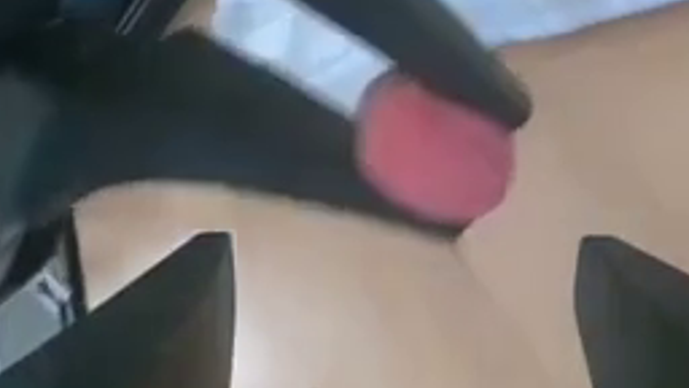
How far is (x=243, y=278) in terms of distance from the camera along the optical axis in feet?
1.39

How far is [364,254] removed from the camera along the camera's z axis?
1.192 ft

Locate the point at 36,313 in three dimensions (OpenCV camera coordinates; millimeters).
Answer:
(-200, 77, 571)

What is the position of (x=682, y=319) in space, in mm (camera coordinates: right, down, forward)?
(32, 12, 82)

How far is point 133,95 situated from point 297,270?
0.25 meters

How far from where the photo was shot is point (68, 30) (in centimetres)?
15.4

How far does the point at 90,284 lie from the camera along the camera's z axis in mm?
545

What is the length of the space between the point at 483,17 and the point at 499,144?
0.563ft

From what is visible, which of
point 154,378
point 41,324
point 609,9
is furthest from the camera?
point 41,324

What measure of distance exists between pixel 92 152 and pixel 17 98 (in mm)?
16

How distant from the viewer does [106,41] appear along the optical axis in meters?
0.16

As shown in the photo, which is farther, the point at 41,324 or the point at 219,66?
the point at 41,324

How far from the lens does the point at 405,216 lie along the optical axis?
6.40 inches

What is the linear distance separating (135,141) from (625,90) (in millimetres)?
189

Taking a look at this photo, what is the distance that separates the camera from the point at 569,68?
0.31 meters

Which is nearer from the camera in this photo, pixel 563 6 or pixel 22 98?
pixel 22 98

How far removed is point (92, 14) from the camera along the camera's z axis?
0.16 metres

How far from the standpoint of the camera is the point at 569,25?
0.30 m

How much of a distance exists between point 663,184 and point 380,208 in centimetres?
14.0

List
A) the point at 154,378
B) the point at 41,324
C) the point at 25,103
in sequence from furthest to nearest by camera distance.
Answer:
1. the point at 41,324
2. the point at 25,103
3. the point at 154,378

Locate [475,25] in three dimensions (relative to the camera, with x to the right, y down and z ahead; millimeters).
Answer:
(49, -63, 322)

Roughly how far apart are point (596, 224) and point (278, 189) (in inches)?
6.03

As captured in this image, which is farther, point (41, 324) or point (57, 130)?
point (41, 324)
